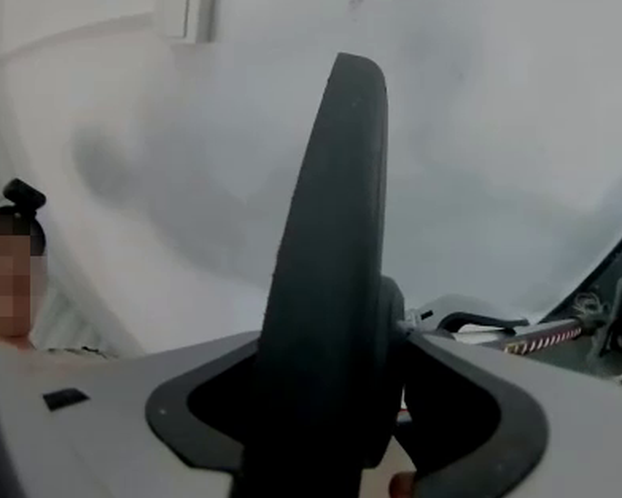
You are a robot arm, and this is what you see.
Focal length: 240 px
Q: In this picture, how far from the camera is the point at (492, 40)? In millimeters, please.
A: 214mm
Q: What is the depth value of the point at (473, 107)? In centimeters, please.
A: 29.5cm
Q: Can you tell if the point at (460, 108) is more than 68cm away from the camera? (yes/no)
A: no
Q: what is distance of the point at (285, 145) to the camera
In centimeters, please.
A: 41.6cm
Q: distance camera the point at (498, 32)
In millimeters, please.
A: 203mm
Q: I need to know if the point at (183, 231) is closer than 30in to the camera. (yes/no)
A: yes
